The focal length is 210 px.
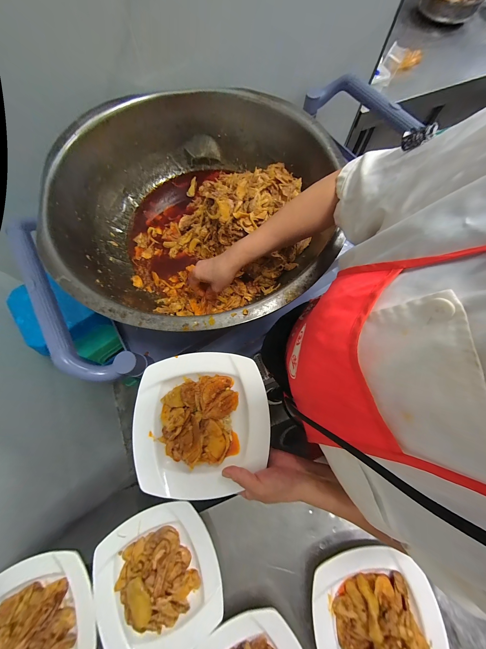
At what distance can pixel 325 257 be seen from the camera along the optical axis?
1.262ft

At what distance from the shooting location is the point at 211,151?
60.9 centimetres

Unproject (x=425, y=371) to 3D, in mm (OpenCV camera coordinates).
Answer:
(139, 36, 164)

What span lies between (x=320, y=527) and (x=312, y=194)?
1.945ft

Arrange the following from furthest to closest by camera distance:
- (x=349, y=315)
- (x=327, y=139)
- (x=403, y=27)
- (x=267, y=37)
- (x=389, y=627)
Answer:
(x=403, y=27) > (x=267, y=37) > (x=327, y=139) > (x=389, y=627) > (x=349, y=315)

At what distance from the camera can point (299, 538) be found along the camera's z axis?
402 mm

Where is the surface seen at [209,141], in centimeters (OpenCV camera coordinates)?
(-9.1, -50.3, 59.1)

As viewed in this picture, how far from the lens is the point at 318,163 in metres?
0.505

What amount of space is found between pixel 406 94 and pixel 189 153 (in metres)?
0.812

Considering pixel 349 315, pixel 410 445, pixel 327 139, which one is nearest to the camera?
pixel 410 445

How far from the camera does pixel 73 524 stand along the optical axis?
69.6cm

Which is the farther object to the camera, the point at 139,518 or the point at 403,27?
the point at 403,27

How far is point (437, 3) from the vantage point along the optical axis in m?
0.787

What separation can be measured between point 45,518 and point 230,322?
2.904ft

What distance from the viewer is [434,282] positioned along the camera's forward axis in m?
0.171

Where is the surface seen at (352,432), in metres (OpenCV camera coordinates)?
(0.107, 0.106, 0.211)

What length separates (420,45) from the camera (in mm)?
836

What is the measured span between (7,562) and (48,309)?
2.226ft

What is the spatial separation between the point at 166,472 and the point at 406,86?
1.352 meters

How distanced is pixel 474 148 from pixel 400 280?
0.352ft

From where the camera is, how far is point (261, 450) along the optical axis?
0.321 m

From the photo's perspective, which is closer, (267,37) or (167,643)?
(167,643)

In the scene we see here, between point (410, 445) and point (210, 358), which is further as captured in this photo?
point (210, 358)
